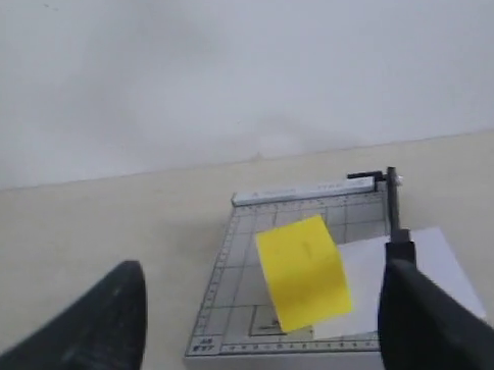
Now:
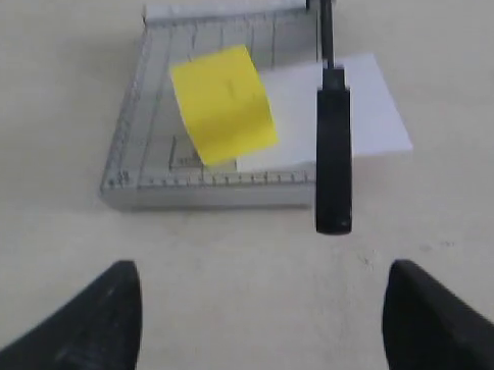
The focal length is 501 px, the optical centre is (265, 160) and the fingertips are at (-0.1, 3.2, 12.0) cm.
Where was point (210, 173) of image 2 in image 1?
[288, 341]
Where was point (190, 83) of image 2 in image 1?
[272, 245]
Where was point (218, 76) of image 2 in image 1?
[297, 239]
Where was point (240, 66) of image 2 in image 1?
[316, 232]
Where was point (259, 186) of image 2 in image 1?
[335, 352]
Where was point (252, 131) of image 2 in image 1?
[328, 294]
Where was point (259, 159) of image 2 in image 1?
[335, 327]
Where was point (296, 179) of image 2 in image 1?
[371, 347]
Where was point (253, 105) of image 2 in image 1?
[328, 265]
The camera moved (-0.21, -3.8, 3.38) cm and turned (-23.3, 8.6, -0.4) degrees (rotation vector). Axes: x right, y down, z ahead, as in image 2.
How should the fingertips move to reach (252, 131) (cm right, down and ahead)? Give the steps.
Same point in image 1: (328, 294)
Lens distortion: small
Corrected for the turn = (328, 294) rotated by (23.3, -8.6, 0.4) degrees = (251, 86)
Disparity in y = 86 - 131 = -45 px
Pixels from centre = 86 - 160 = -74 px
Depth = (focal length * move down - pixels from centre * move ahead) / disparity = (501 * (-3.8) - (-74) * 3.38) / (-45) = (-1903.8 - (-250.12)) / (-45) = -1653.68 / (-45) = 36.7 cm
Right of the camera = (x - centre x) * depth / focal length = (252 - 265) * 36.7 / 501 = -1.0 cm
Down from the camera = (y - centre y) * depth / focal length = (131 - 160) * 36.7 / 501 = -2.1 cm
Offset = (right, down, depth) - fingertips = (-1.0, -2.1, 36.7) - (-0.1, 3.2, 12.0) = (-0.9, -5.3, 24.7) cm
Would closing now pinch that exact spot? no
